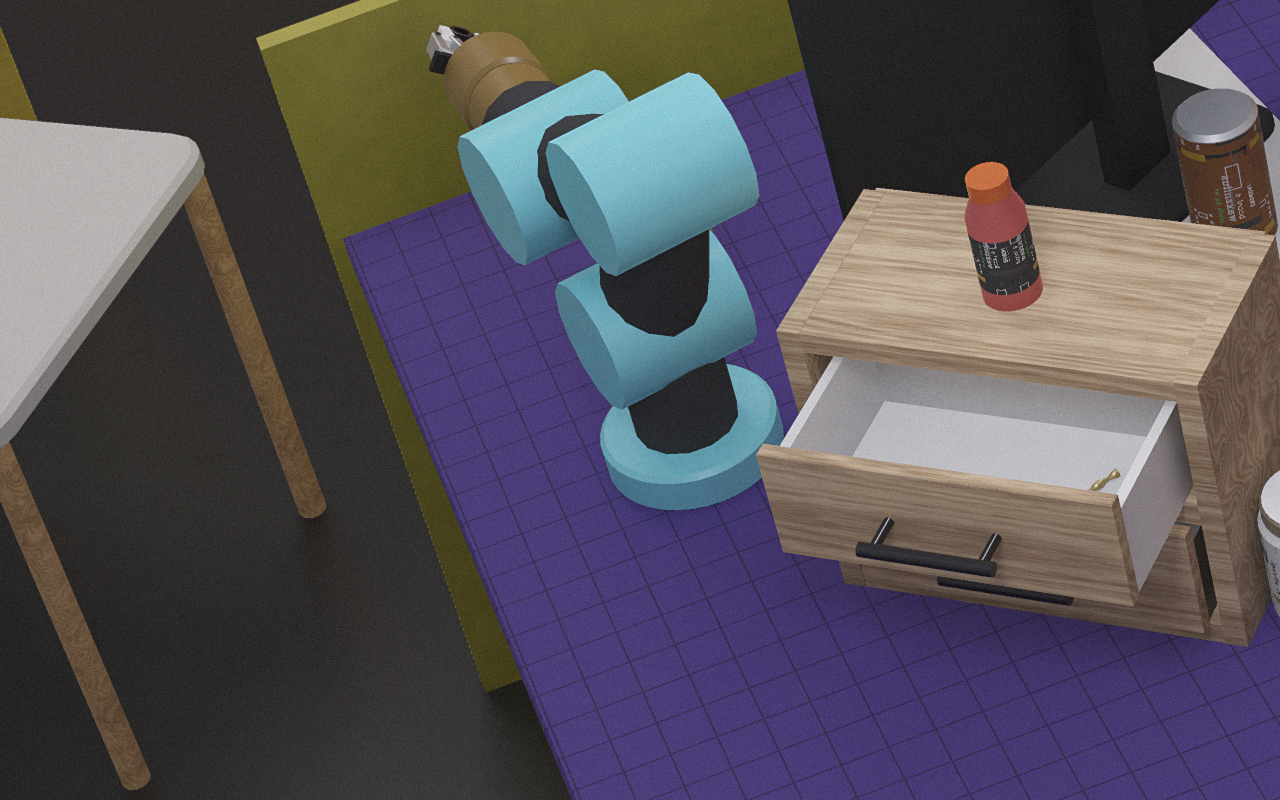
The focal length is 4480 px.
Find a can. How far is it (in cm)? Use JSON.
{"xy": [1224, 161], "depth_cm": 342.2}
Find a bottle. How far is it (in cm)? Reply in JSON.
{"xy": [1001, 240], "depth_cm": 307.2}
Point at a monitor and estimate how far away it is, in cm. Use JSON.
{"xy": [1003, 97], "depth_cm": 344.6}
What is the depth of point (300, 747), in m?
4.236
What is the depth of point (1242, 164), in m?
3.428
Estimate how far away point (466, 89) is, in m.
3.405
